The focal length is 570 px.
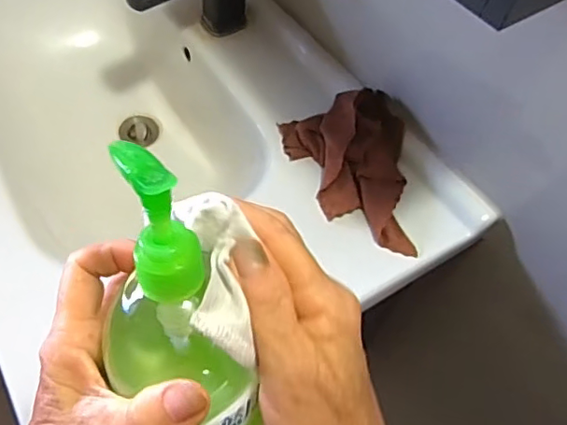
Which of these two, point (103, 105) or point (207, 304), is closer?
point (207, 304)

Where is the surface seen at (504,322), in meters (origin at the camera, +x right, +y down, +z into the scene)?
(0.475, 0.233, 1.417)

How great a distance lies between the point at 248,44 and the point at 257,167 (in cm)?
17.6

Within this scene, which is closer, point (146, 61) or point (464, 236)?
point (464, 236)

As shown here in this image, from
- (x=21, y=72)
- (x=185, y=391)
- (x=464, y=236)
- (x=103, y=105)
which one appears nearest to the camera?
(x=185, y=391)

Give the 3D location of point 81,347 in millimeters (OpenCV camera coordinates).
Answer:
(-92, 60, 255)

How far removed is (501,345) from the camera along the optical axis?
1.413 m

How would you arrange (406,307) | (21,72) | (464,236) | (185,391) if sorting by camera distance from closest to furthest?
(185,391)
(464,236)
(21,72)
(406,307)

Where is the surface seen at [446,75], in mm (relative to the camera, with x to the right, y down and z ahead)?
(158, -138, 588)

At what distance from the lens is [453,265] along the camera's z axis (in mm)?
1521

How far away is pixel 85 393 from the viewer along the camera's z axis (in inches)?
9.79

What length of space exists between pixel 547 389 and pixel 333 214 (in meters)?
0.920

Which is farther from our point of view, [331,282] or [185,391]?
[331,282]

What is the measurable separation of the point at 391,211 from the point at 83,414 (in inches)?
16.13

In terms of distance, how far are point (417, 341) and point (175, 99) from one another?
103.3cm

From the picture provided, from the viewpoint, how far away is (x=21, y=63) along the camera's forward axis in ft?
2.412

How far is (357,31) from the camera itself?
64.9 centimetres

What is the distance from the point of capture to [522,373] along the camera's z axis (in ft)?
4.512

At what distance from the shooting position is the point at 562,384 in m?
1.289

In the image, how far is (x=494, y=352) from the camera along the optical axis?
4.693 ft

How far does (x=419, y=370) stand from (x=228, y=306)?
4.695 feet

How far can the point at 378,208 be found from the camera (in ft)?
1.958

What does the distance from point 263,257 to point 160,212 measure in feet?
0.174
